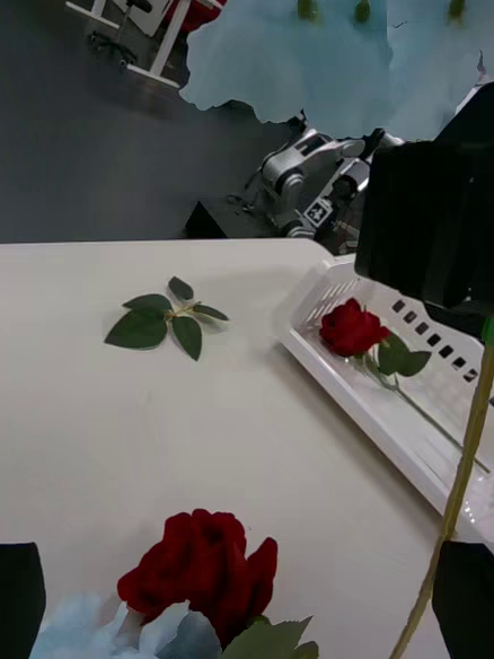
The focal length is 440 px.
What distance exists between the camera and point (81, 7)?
4.024 meters

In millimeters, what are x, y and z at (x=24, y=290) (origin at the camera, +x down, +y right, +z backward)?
(-36, -206, -406)

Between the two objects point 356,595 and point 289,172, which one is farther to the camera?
point 289,172

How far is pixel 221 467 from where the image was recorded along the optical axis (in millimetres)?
384

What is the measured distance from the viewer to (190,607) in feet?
0.797

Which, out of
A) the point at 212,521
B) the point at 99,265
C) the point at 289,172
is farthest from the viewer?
the point at 289,172

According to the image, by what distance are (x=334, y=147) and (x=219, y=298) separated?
155.4 cm

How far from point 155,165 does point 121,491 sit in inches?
105.60

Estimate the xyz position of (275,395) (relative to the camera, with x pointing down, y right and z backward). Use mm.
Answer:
(74, 32, -495)

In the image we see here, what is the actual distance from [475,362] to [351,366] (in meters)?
0.202

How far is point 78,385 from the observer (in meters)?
0.365

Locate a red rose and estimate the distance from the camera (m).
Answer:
[352,327], 0.583 m

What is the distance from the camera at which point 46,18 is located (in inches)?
138.73

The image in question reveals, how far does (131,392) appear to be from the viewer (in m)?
0.390

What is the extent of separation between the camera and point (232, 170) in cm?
340.9

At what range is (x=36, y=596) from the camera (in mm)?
102

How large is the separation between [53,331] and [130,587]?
226 millimetres

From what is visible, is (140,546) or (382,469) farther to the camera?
(382,469)
